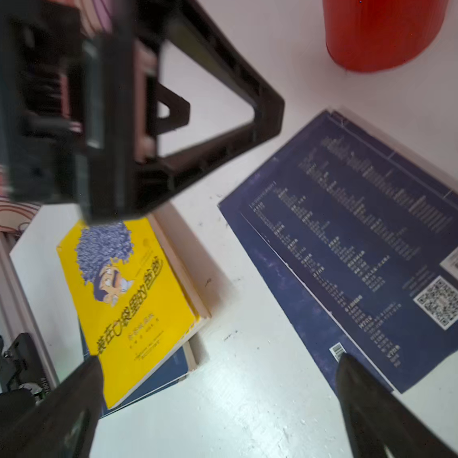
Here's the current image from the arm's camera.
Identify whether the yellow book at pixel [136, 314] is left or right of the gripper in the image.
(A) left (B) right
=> A
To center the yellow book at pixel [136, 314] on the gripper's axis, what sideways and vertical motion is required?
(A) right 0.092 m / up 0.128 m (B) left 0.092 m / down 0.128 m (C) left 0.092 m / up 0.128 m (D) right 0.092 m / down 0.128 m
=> B
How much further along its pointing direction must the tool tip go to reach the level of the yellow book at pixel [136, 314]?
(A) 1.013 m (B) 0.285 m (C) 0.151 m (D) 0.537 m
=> C
